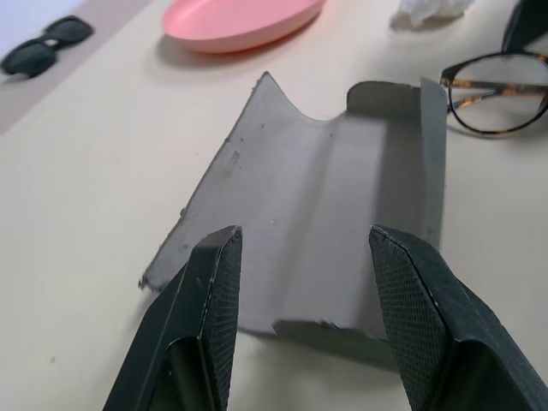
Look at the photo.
The distance between the lens and point (376, 69) is 25.7 cm.
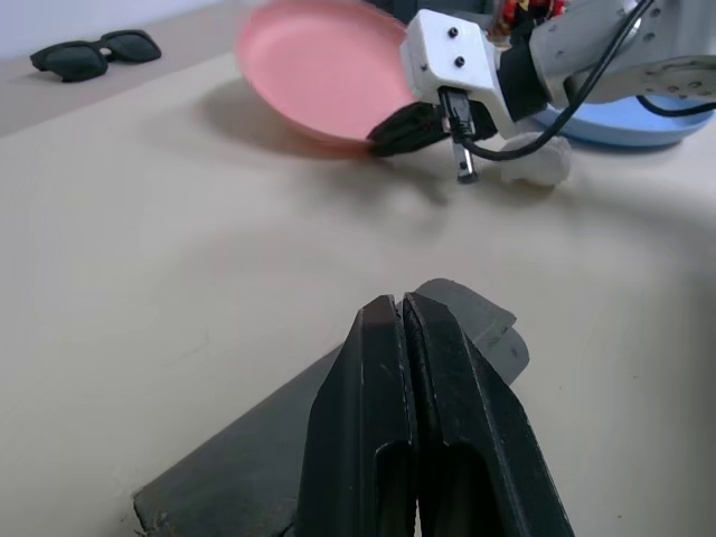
The distance between the lens and point (286, 113) is 34.6 cm.
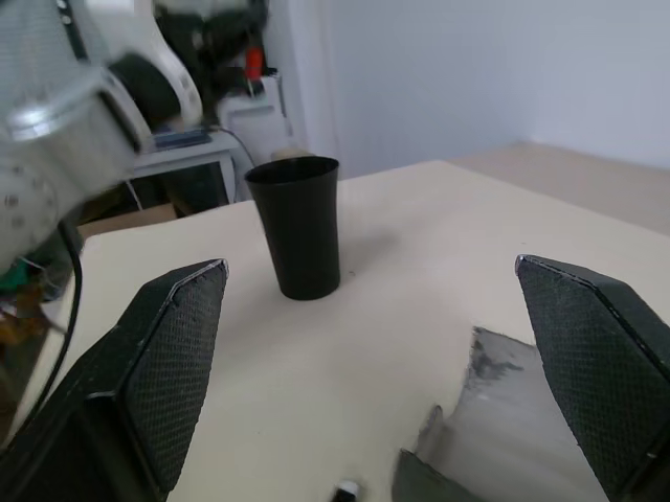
The distance between the lens and point (49, 134) is 21.1 cm.
